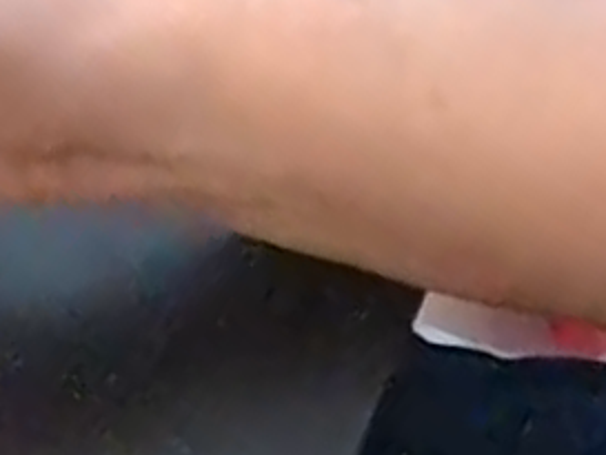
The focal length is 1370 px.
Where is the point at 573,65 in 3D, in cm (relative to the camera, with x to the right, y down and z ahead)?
(5.3, -3.2, 27.1)

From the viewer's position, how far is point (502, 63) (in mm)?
266

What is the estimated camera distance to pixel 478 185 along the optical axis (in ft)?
0.882

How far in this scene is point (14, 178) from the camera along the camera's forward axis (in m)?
0.244

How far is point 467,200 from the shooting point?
271 millimetres

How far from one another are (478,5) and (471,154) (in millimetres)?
30

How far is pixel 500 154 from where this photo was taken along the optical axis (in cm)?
26.6

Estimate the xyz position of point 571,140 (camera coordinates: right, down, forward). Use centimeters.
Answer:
(5.3, -1.7, 27.2)

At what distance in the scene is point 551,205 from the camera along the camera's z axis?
10.89 inches

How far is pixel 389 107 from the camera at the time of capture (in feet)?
0.831

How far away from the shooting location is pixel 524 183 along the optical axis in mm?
272

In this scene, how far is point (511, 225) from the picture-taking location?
10.93 inches

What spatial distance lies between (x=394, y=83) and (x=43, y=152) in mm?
65

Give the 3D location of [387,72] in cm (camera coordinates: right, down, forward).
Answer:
(1.5, -2.9, 25.3)
